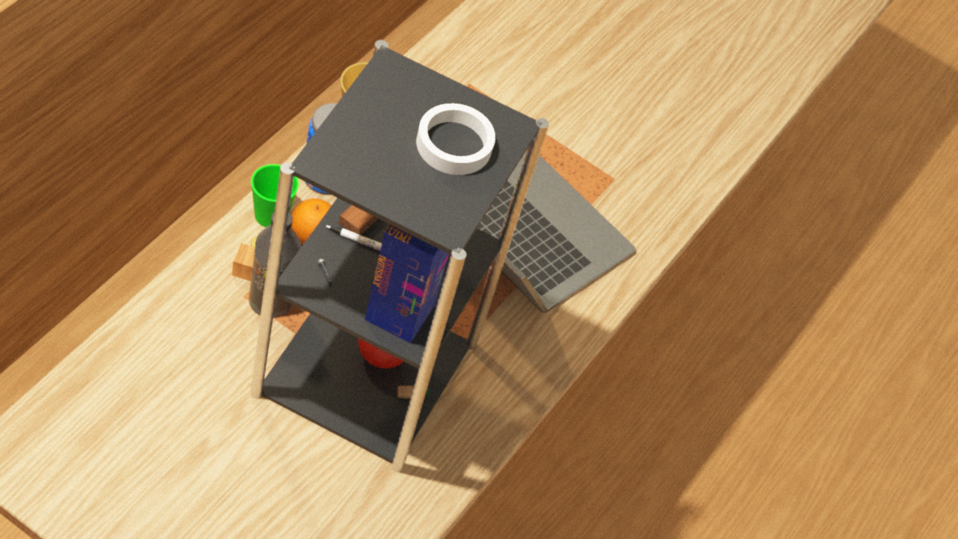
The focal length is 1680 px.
Q1. Figure out whether the spot at (355, 176) or the cube located at (243, 262) is nearer the camera.
A1. the spot at (355, 176)

Q2. What's the range from the camera to the block located at (356, 220)?
A2. 7.5 feet

Q3. Say which is more distant from the camera: the box located at (405, 283) or the spot at (403, 365).
A3. the spot at (403, 365)

Q4. closer to camera: the spot at (233, 86) or the spot at (313, 317)?
A4. the spot at (313, 317)

Q5. Would you say the spot at (520, 108) is behind the spot at (268, 382), depth-wise, from the camera's view?
A5. yes

Q6. What's the as-the-crow-flies distance from the spot at (233, 86) to the block located at (356, 220)?
A6. 3.3 feet

Q7. i need the depth for the spot at (313, 367)
A7. 8.1 feet

